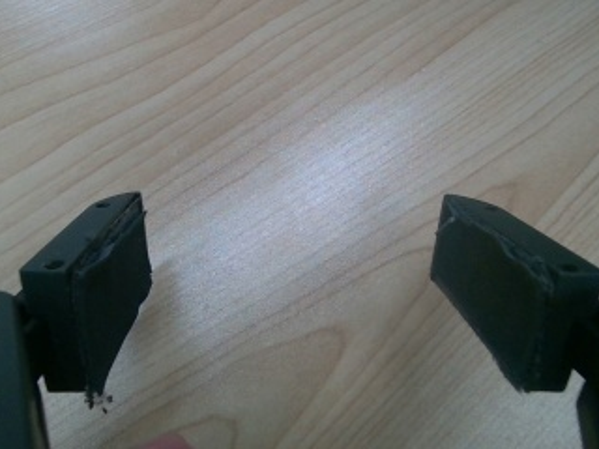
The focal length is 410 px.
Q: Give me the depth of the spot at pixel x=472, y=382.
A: 11.4 centimeters
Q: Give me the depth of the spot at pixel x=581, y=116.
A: 15.8 centimeters
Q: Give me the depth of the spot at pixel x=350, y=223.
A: 12.8 centimeters
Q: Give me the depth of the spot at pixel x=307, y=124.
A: 14.1 centimeters
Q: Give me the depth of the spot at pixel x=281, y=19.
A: 16.0 centimeters
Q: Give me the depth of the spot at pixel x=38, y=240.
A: 11.2 centimeters
